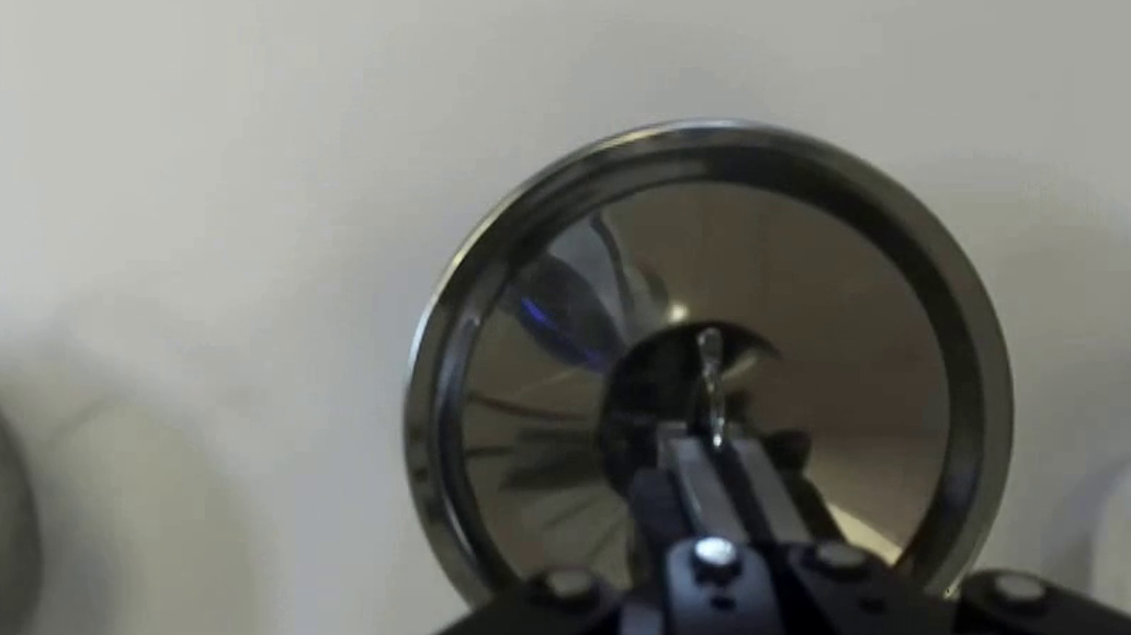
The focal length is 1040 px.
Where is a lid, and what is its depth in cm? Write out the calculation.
Position in the image: (699, 227)
Edge pixels: (411, 364), (1004, 351)
Size in the image = √((1004 − 411)² + (364 − 351)²) = 593 px
True size ≈ 10.0 cm
Depth = focal length × true size ÷ size in the image = 1040 × 10.0 ÷ 593 = 17.5 cm
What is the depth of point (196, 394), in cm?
22.2
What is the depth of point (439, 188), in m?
0.211
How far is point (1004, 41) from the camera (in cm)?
20.1
